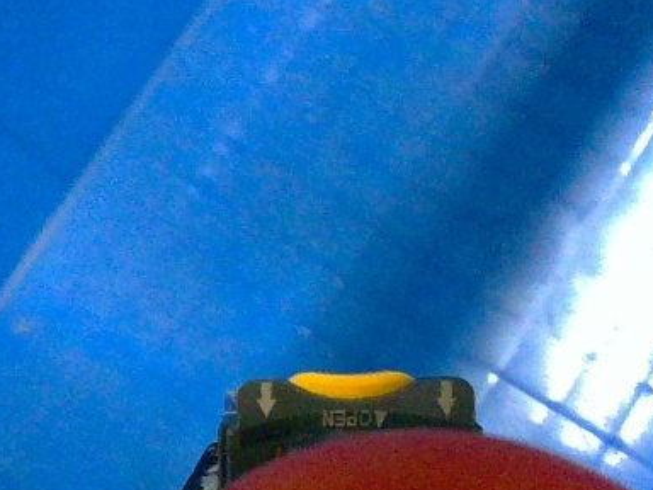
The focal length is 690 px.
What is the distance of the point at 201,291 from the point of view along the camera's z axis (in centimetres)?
25.5

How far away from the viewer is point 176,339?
0.250 meters

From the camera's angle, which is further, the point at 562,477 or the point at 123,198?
the point at 123,198

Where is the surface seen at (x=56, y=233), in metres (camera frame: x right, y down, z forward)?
(-0.104, -0.004, 0.261)

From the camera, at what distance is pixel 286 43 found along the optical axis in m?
0.282

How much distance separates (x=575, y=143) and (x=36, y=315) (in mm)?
211

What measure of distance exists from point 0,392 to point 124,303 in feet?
0.187

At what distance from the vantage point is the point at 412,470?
6.8 cm

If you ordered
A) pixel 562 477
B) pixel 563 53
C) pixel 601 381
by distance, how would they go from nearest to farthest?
pixel 562 477 → pixel 601 381 → pixel 563 53

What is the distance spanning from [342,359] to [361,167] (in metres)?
0.074

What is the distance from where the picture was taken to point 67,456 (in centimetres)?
23.9

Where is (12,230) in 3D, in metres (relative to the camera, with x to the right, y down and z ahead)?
(-0.115, -0.005, 0.246)

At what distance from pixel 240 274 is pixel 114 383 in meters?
0.061

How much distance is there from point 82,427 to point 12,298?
0.057 meters

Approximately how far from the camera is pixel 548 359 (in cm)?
24.4

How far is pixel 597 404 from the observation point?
0.786 ft

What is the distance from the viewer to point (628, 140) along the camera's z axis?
26.6 cm

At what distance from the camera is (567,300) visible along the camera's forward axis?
0.822 feet

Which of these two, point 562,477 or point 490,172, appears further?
point 490,172

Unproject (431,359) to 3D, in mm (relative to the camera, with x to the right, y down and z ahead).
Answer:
(37, 41, 244)

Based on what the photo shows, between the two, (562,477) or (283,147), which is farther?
(283,147)

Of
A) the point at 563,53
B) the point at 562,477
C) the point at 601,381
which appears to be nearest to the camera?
the point at 562,477

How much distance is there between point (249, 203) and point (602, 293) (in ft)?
0.430
